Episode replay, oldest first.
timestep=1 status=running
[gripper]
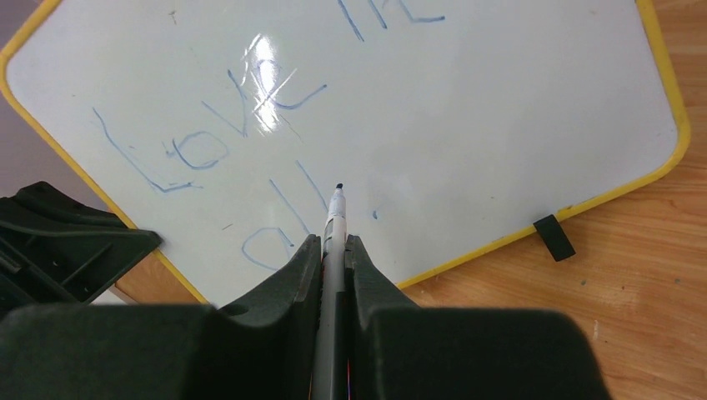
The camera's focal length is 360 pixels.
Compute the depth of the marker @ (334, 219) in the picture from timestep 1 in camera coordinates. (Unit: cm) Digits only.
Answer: 16.0
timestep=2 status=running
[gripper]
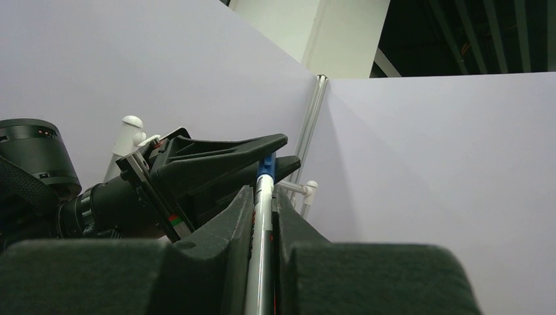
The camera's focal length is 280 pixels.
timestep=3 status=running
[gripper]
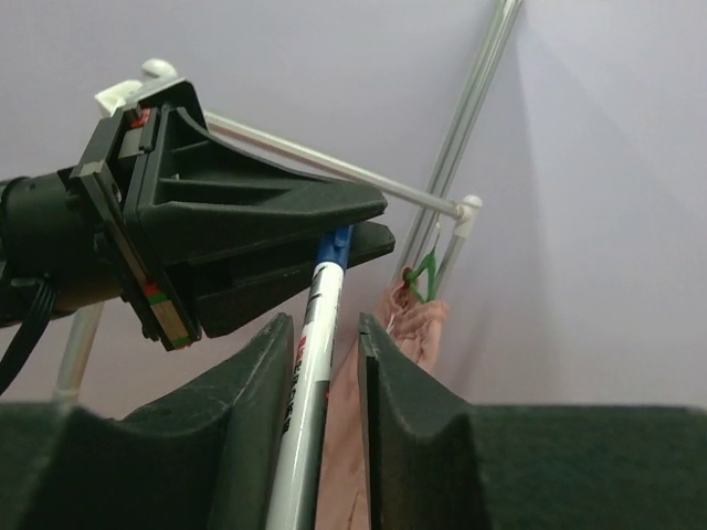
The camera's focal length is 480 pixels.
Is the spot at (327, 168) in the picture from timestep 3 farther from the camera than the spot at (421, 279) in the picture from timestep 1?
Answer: Yes.
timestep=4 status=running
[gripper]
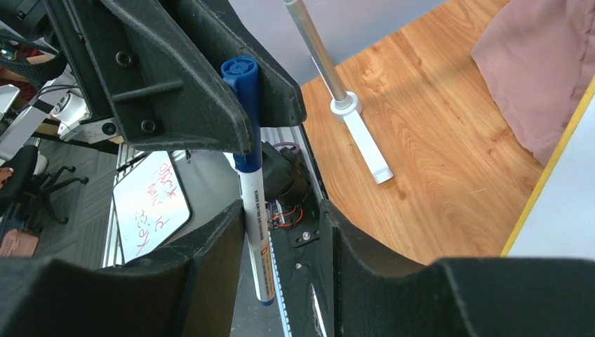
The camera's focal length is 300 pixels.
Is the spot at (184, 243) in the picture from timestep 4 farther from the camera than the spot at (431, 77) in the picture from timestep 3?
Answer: No.
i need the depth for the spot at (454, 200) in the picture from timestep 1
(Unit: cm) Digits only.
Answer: 22.4
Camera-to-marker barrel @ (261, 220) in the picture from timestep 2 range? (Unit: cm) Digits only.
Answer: 11.3
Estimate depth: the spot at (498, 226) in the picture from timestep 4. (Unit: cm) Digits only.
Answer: 39.9
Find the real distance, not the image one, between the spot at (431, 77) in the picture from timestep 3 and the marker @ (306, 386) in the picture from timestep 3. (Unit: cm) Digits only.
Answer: 76.5
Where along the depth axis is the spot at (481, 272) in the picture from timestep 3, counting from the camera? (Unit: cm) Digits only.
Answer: 82.6
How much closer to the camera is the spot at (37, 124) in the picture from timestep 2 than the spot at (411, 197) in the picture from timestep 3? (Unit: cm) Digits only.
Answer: 42.4
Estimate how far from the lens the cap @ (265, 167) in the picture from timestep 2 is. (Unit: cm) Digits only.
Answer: 17.1
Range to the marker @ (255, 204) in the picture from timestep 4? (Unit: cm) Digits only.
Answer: 12.6
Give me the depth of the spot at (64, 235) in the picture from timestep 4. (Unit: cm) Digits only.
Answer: 241.6
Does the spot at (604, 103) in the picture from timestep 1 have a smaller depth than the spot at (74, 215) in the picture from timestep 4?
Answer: Yes.
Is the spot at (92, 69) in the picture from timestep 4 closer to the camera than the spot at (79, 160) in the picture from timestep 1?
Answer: Yes.
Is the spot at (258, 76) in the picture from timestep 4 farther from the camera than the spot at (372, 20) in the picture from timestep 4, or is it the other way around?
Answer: spot at (372, 20) in the picture from timestep 4
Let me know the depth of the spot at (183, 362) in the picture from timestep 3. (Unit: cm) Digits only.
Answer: 73.5
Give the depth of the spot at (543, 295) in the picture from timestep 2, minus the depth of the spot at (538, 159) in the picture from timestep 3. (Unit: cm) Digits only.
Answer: -25.1
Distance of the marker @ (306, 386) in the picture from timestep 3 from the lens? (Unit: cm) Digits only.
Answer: 11.1
